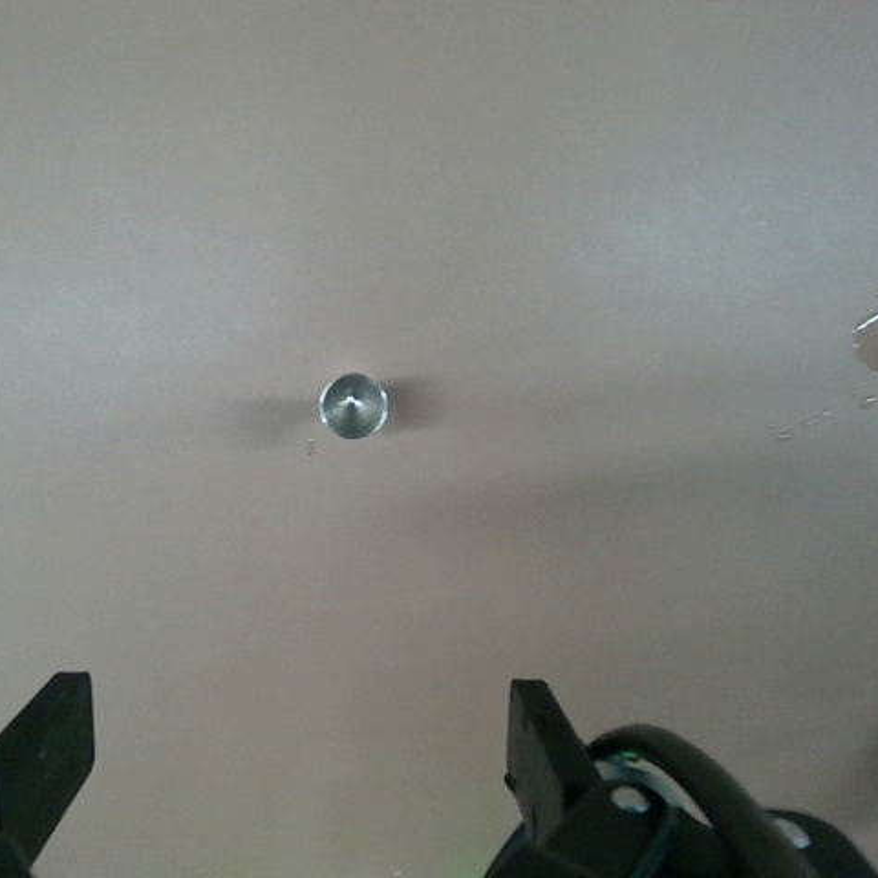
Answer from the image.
[request] what's the forward distance to the small shiny steel hourglass jigger from the fingertips along the gripper's axis
Answer in a sentence.
[reply] Depth-wise, along the approach, the small shiny steel hourglass jigger lies in front of the fingers by 36.5 cm.
[request] What direction, left or right, puts the gripper in line with the small shiny steel hourglass jigger? Answer in a sentence.
[reply] Relative to the gripper, the small shiny steel hourglass jigger is on the right.
